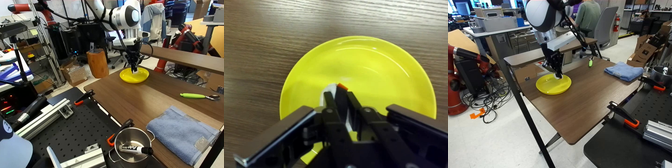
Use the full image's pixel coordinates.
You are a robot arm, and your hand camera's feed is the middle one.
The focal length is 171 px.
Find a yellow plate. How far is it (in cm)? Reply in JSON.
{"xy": [378, 70], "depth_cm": 21.5}
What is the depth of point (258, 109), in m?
0.249
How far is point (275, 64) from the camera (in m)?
0.235
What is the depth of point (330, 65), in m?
0.221
